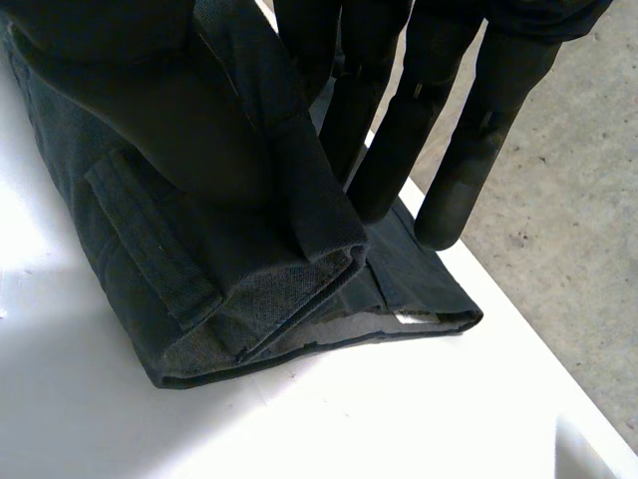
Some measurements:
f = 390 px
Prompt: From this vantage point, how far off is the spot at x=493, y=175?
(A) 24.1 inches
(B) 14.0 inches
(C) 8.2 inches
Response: A

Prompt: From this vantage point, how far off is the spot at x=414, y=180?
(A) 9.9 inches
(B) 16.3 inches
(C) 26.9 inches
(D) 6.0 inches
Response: C

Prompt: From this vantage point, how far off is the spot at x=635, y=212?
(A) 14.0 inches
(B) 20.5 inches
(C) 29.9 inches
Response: B

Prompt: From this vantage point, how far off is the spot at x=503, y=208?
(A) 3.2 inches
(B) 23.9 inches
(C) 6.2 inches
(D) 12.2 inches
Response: B

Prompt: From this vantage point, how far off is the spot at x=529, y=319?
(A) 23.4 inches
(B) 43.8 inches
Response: A

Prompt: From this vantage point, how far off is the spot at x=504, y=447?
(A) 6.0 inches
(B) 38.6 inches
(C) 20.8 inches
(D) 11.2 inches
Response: D

